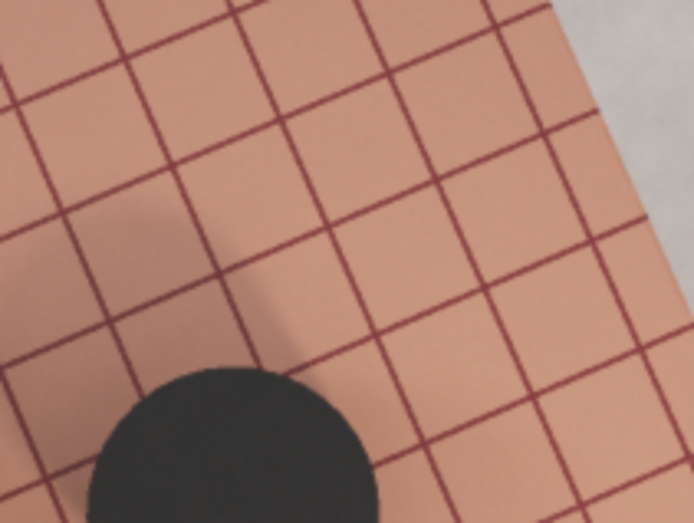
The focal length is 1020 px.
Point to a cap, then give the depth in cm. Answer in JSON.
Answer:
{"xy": [231, 514], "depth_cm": 20.0}

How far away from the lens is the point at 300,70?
0.242 metres

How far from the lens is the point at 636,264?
0.238 m

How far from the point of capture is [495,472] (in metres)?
0.228

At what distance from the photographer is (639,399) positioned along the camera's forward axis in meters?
0.232
